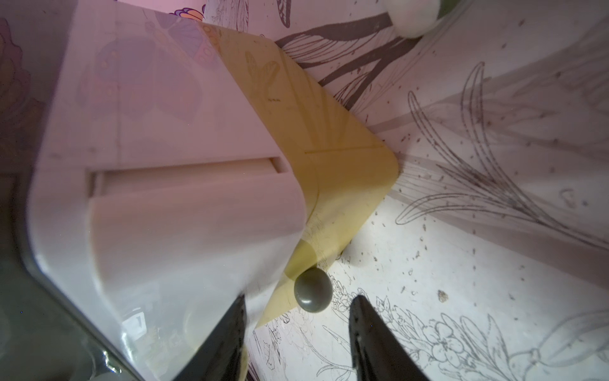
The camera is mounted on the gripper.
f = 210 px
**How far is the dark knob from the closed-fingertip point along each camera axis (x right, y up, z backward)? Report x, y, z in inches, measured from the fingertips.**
(0.3, -0.6, -2.1)

